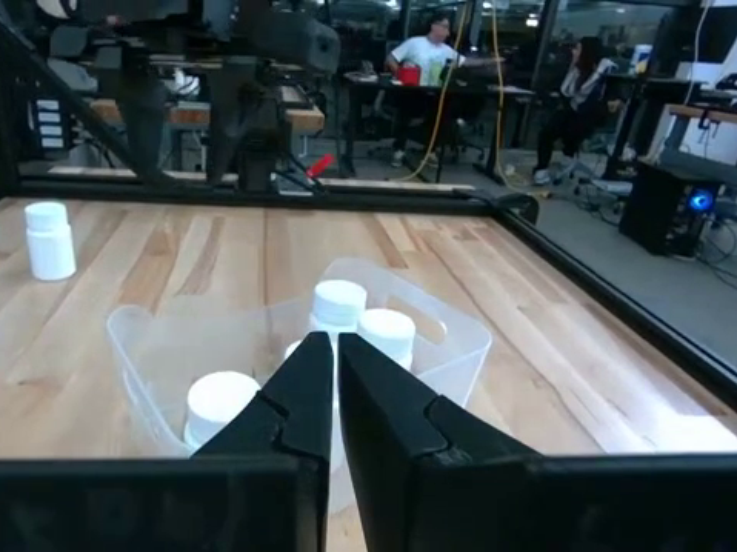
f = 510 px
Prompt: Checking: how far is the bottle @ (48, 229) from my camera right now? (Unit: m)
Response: 0.480 m

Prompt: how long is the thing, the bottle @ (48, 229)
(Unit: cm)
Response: 7.8 cm

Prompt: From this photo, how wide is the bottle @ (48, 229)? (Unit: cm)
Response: 3.9 cm

